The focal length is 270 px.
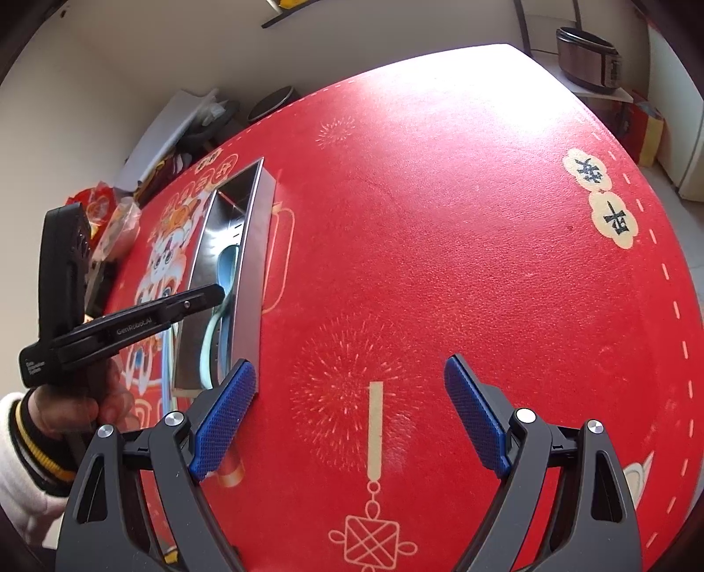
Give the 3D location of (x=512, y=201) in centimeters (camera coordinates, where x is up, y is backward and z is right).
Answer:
(7.4, -18.2, 13.4)

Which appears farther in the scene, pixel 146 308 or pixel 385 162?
pixel 385 162

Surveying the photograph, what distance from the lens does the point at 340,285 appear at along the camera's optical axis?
0.224 meters

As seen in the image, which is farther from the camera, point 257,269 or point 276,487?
point 257,269

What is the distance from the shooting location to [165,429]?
2.41 inches

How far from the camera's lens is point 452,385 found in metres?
0.104

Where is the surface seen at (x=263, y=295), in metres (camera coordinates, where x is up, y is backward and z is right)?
(-0.003, -0.261, -0.083)

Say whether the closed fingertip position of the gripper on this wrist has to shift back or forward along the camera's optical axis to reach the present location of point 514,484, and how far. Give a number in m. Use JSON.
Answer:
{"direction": "back", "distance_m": 0.086}

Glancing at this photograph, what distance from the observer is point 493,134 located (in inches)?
8.40

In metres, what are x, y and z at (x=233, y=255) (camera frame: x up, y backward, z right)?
(0.037, -0.256, -0.114)

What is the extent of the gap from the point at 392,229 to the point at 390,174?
2.80 inches

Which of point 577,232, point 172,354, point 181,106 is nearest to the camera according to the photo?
point 577,232

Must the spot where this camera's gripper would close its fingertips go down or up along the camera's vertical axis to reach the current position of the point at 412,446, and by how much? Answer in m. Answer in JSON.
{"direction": "down", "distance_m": 0.063}

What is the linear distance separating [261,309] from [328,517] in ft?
0.643

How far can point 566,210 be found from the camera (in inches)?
6.16

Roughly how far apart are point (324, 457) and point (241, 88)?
1402 millimetres

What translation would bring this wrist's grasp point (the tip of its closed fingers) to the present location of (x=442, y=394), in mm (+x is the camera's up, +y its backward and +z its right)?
(-29, -28, 59)

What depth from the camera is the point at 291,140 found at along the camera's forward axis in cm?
37.4

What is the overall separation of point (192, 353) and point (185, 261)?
19.6 cm

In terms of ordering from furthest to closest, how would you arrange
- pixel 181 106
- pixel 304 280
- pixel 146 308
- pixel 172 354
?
pixel 181 106 → pixel 172 354 → pixel 304 280 → pixel 146 308

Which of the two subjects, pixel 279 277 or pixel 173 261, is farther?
pixel 173 261

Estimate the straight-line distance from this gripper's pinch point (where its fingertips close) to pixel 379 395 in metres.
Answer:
0.060

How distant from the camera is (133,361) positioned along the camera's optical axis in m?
0.359

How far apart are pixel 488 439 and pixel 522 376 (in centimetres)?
9.5

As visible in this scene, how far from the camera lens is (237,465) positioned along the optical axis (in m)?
0.199

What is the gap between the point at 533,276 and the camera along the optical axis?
0.156m

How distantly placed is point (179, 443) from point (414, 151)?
294 millimetres
